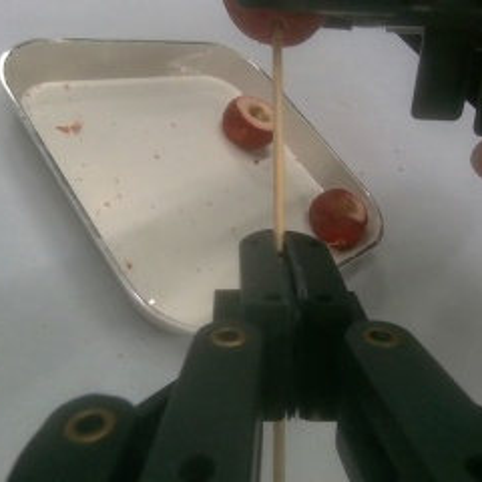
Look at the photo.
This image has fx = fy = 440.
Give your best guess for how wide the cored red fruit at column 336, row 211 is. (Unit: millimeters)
27 millimeters.
